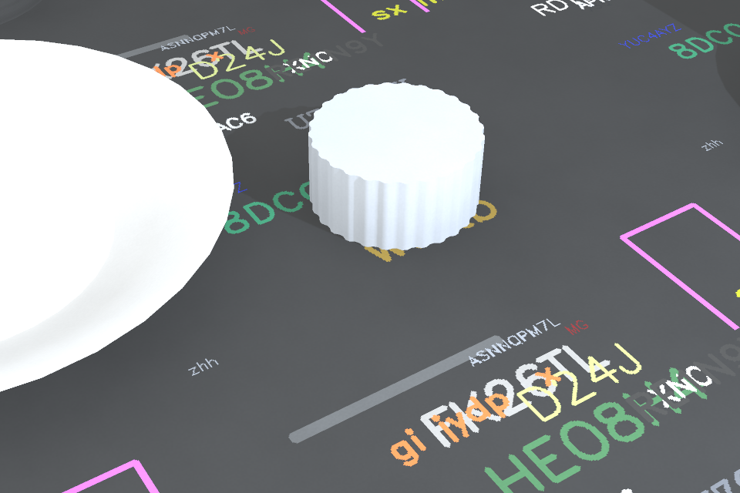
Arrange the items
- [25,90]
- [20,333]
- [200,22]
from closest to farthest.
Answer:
[20,333]
[25,90]
[200,22]

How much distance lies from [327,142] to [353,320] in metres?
0.062

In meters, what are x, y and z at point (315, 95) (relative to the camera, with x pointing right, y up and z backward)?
(-0.021, 0.058, -0.449)

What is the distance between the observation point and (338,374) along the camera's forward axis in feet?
1.109

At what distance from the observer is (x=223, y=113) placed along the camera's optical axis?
43.9 centimetres

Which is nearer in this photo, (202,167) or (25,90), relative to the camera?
(202,167)

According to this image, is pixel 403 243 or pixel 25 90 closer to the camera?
pixel 403 243

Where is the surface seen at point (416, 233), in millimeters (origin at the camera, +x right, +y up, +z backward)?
(15, 4, -378)

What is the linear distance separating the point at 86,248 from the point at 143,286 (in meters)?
0.041

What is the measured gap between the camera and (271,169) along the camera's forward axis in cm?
41.3

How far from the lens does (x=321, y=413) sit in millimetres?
327

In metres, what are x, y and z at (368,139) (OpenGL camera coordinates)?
(-0.001, 0.035, -0.381)

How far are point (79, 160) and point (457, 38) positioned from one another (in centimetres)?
16.8

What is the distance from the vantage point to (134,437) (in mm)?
319

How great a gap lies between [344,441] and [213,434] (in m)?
0.036

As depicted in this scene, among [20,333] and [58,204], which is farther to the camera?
[58,204]

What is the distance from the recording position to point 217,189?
0.366 meters

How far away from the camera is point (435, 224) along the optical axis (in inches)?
14.90

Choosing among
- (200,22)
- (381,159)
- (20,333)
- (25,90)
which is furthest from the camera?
(200,22)

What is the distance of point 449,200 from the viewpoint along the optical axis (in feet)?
1.232

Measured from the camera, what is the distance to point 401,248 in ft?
1.247

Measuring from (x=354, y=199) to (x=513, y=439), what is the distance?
96 mm

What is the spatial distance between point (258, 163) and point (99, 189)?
0.186 feet
